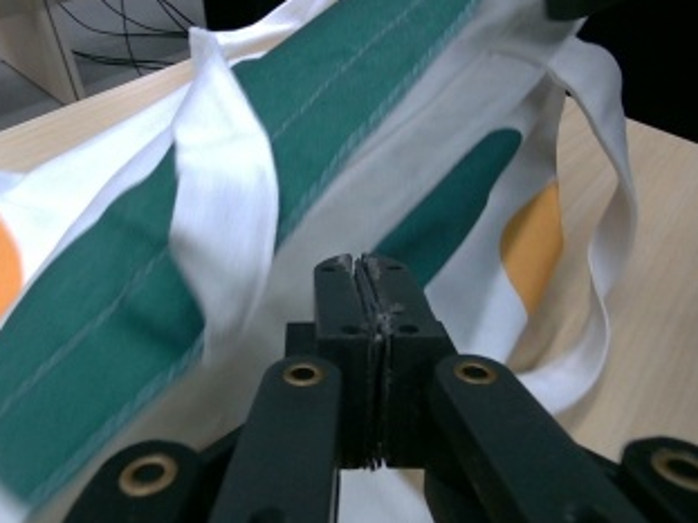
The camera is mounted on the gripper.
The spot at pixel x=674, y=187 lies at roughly 40.5 cm from the camera.
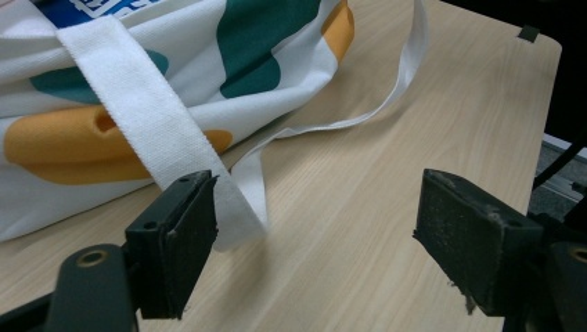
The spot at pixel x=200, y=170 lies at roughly 10.7 cm from the camera.
